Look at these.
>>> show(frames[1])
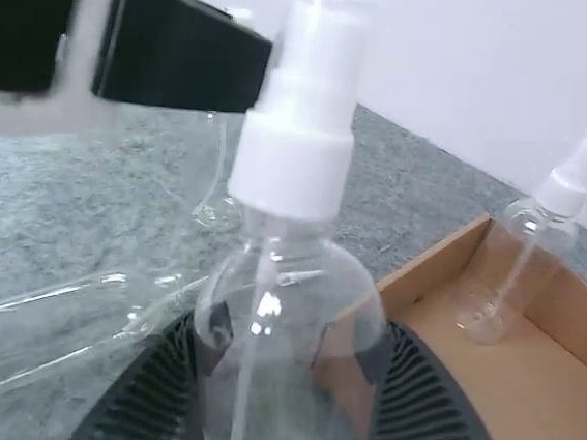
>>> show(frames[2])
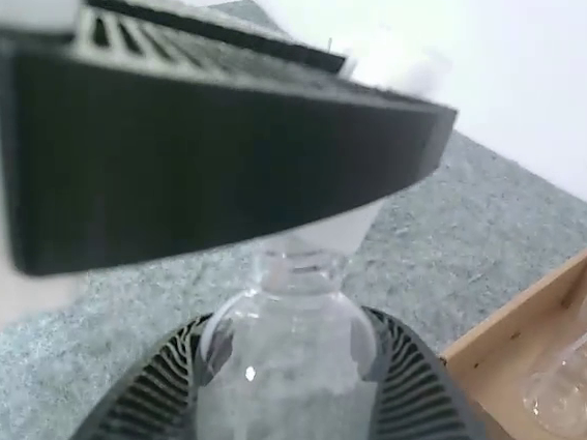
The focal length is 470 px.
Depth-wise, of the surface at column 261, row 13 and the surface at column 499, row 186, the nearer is the surface at column 499, row 186.
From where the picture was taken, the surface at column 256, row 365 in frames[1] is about 10.1 cm away.
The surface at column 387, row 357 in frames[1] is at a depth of 10.6 cm.
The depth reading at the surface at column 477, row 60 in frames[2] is 45.9 cm.
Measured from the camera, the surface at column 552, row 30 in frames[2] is 40.1 cm away.
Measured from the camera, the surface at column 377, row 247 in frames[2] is 39.1 cm away.
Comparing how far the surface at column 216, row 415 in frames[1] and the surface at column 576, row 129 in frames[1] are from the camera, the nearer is the surface at column 216, row 415 in frames[1].
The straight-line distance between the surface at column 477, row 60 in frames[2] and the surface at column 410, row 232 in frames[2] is 19.6 cm.
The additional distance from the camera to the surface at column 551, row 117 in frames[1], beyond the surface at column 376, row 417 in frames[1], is 37.1 cm.
